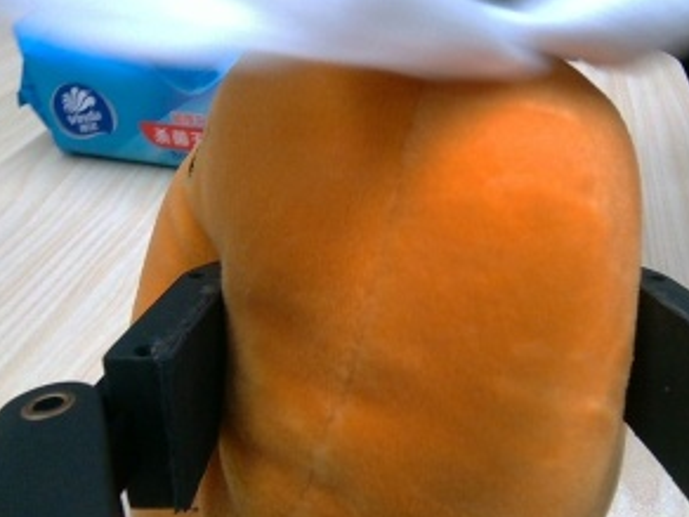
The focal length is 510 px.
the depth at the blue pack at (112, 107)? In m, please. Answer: I'd estimate 0.254 meters.
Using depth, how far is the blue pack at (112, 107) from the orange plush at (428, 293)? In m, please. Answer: Straight line: 0.240 meters.
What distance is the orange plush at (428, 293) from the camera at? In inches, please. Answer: Estimated at 2.5 inches.
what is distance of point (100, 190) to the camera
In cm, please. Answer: It's 26.8 centimeters away.
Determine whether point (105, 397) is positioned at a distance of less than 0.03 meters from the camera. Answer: No.
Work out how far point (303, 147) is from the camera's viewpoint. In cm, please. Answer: I'd estimate 7.0 centimeters.
